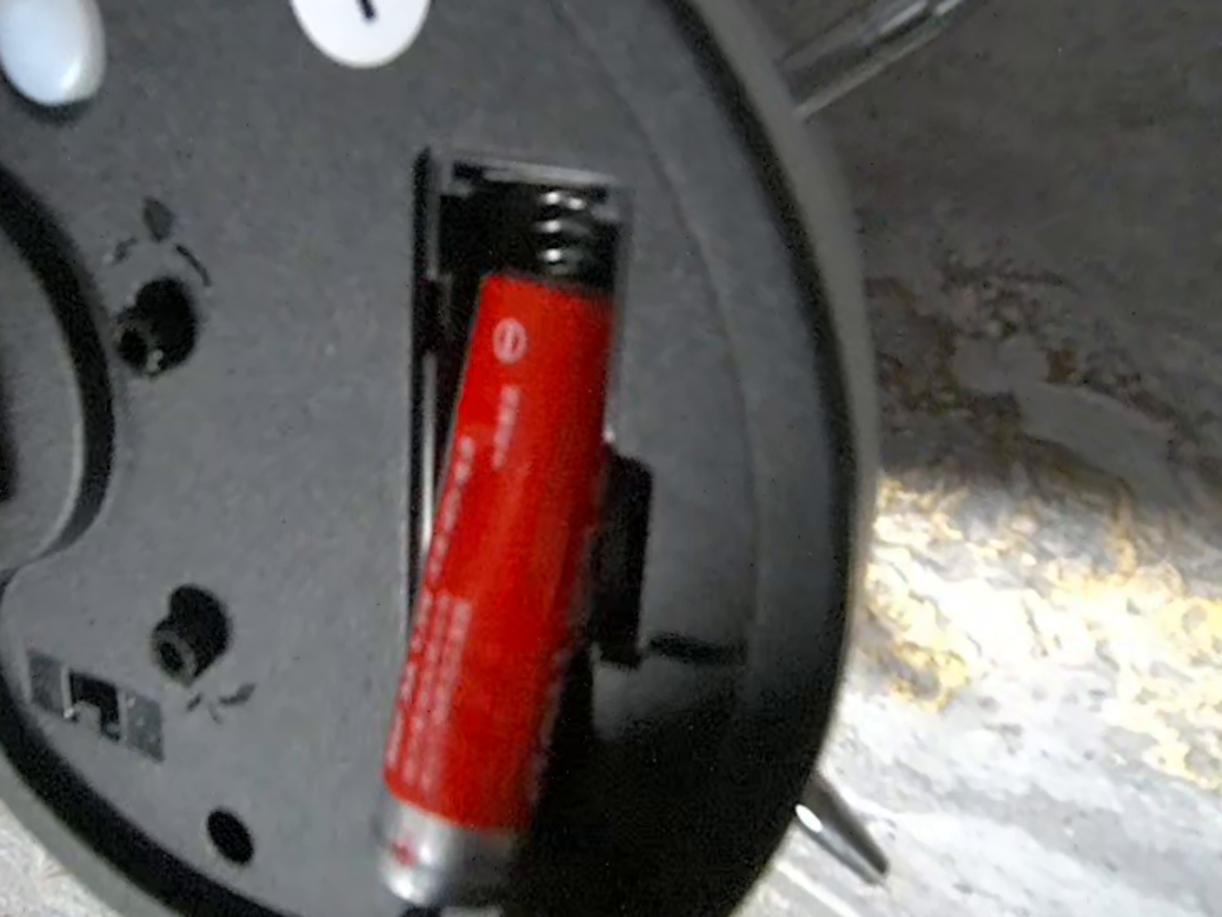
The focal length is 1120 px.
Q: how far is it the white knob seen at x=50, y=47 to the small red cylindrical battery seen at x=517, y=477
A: I get 0.058 meters.
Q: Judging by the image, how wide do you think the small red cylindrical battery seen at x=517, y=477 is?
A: About 0.013 meters, judging by the image.
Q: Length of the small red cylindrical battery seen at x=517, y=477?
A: My estimate is 0.049 meters.
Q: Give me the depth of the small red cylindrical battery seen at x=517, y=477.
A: Maybe 0.089 meters.
